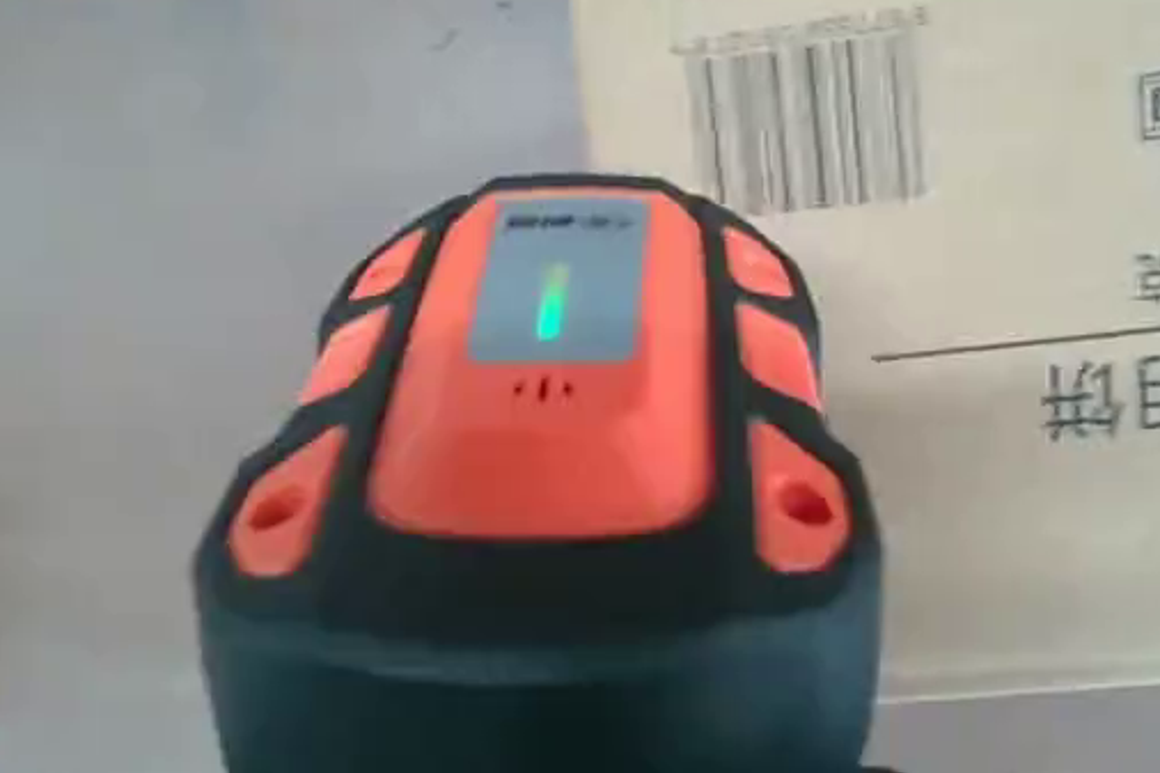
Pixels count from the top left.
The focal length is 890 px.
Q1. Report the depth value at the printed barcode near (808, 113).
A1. 21.2 cm

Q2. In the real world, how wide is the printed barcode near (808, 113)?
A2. 5.4 cm

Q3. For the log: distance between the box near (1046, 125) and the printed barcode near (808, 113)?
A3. 5.5 cm

